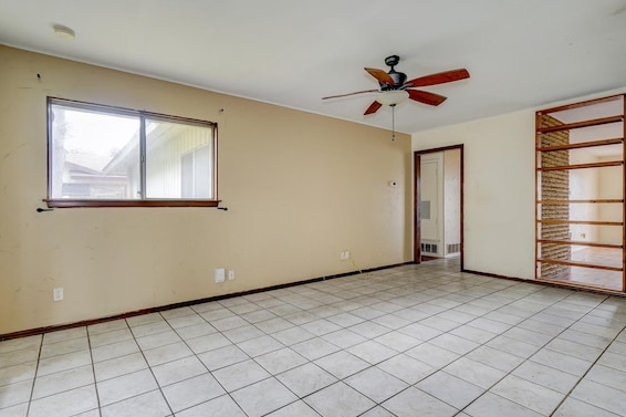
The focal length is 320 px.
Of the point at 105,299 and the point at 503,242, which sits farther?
the point at 503,242

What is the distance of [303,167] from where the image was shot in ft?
16.2

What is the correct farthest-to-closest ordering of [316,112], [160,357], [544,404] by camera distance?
1. [316,112]
2. [160,357]
3. [544,404]

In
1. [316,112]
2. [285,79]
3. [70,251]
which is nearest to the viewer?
[70,251]

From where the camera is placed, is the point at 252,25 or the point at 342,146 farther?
the point at 342,146

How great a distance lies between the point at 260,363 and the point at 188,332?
99 centimetres

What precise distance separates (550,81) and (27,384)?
5.78 metres

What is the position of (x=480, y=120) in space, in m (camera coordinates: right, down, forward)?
(2.87, -1.52, 5.47)

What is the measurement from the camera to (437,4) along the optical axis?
7.79 feet

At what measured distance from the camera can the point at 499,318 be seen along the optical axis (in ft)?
11.2

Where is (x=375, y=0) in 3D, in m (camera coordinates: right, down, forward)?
(0.46, -1.52, 2.33)

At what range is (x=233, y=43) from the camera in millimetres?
2953

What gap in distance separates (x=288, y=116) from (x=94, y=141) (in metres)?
2.49

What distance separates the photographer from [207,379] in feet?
7.23

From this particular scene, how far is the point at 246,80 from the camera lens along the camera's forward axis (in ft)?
12.4

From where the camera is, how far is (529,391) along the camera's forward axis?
6.80 feet

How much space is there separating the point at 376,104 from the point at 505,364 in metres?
2.78

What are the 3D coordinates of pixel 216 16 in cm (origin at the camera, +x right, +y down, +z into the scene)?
(-77, -153, 252)

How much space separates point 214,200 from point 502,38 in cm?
348

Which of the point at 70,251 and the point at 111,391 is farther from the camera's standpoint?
the point at 70,251

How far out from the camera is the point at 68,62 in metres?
3.16

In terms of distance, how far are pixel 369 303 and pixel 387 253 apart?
233 centimetres

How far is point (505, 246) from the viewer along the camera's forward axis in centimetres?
522
